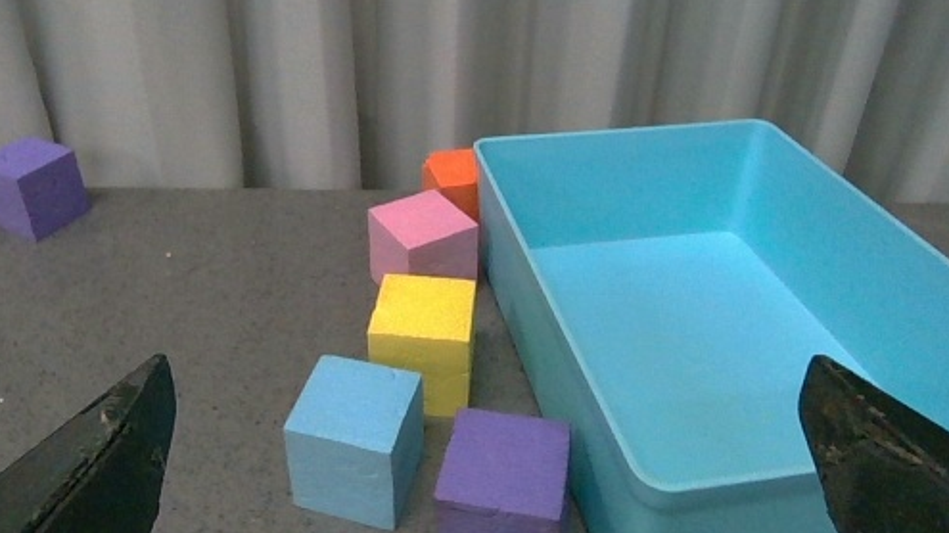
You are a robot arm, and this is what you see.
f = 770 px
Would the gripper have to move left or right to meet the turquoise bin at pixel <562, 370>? right
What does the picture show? Several coloured blocks sit on a dark speckled surface beside an empty light blue bin, with a curtain behind and dark gripper fingers at the edges.
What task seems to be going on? The gripper seems to be being used to pick up blocks, perhaps to put them in the bin.
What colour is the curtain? Light grey
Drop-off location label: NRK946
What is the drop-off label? The drop-off label is NRK946.
